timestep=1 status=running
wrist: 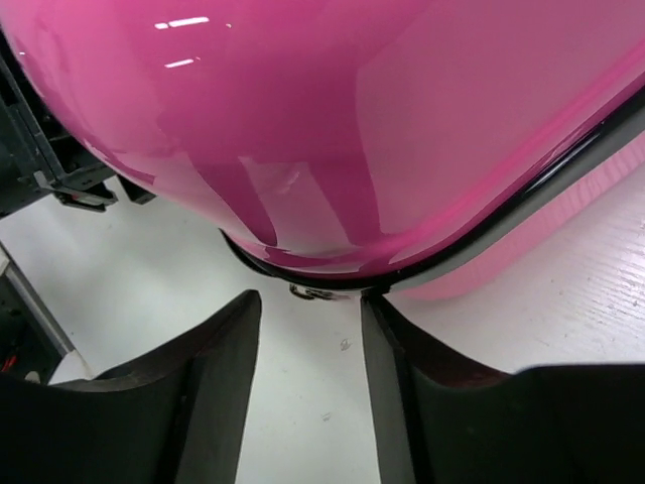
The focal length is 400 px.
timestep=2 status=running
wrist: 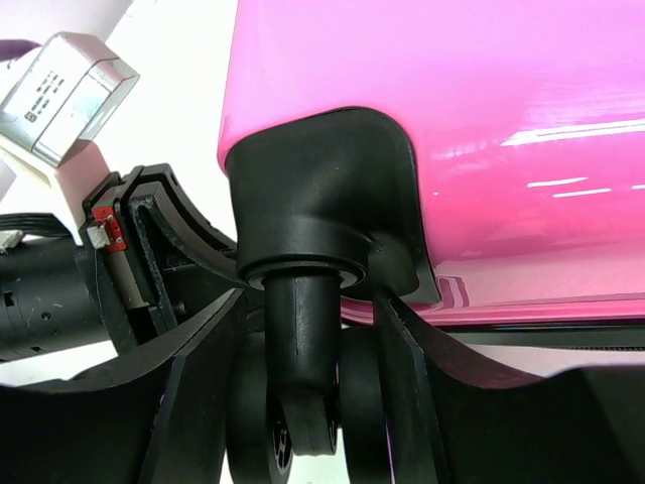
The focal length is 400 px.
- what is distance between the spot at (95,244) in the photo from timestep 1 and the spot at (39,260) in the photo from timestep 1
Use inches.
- 4.1in.
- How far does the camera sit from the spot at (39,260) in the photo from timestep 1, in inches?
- 18.4in.
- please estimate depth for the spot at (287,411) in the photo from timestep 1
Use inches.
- 10.3in.
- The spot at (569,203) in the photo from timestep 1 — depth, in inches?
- 8.4in.
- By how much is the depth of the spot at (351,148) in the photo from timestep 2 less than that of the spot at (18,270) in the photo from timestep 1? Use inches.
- 14.9in.
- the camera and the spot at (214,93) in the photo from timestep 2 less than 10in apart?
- No.
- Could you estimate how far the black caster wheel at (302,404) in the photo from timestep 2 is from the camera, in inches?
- 4.5in.
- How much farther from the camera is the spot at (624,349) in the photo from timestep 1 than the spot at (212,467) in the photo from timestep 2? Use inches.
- 3.1in.
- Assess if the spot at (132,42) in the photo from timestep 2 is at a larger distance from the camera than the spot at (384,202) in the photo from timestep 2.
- Yes.
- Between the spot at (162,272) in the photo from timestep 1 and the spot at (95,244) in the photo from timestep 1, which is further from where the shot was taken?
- The spot at (95,244) in the photo from timestep 1.
